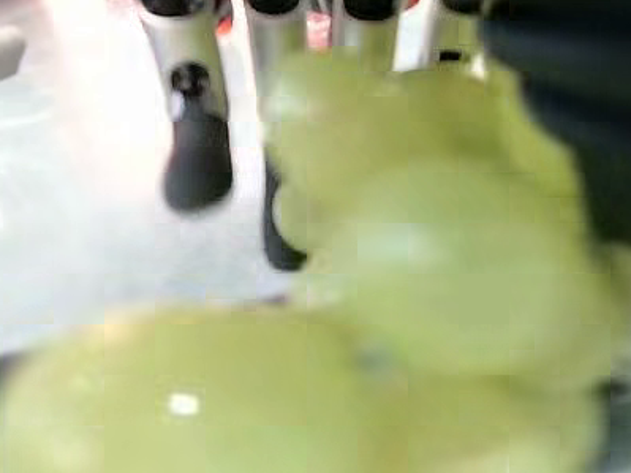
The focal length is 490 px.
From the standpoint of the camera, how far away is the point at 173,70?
0.099 m

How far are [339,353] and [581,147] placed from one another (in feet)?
0.113

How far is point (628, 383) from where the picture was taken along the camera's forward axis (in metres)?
0.064

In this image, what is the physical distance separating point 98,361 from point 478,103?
6.5cm

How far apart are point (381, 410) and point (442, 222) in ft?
0.075

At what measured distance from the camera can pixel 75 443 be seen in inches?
1.95

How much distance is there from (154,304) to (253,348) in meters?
0.107

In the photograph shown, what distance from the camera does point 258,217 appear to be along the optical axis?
0.184 meters

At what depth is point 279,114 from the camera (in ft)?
0.287

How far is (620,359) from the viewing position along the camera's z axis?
2.42 inches

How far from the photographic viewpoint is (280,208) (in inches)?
3.75

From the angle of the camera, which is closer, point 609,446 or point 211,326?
point 211,326

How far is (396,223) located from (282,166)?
33 mm

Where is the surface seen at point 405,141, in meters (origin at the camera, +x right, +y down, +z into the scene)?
(0.014, -0.015, 0.077)

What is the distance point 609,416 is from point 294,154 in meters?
0.070

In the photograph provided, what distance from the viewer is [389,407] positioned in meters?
0.058

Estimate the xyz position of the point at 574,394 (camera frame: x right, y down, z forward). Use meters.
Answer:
(0.033, 0.020, 0.063)

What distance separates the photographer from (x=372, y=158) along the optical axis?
0.077m

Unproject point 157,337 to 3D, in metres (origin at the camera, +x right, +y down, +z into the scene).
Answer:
(-0.017, 0.011, 0.052)

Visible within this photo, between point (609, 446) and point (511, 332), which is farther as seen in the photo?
point (609, 446)
